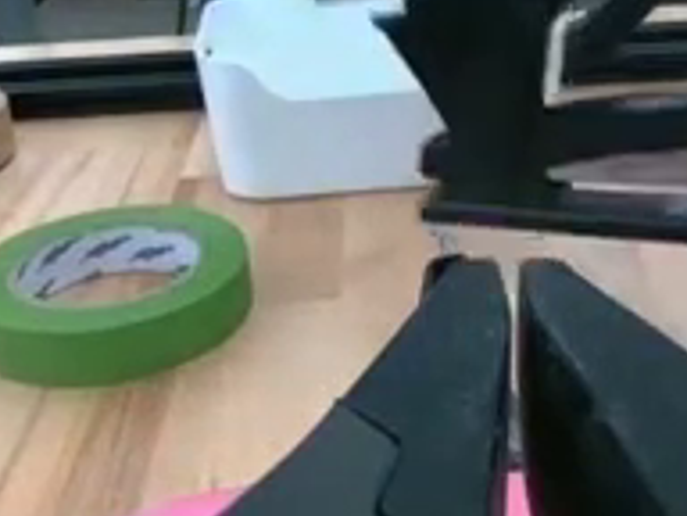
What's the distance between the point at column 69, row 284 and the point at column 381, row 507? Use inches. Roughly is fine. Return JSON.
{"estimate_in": 18}
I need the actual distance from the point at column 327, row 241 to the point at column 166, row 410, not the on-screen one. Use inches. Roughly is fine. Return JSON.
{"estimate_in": 6}
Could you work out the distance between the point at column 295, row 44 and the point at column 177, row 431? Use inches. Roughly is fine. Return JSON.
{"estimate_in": 13}
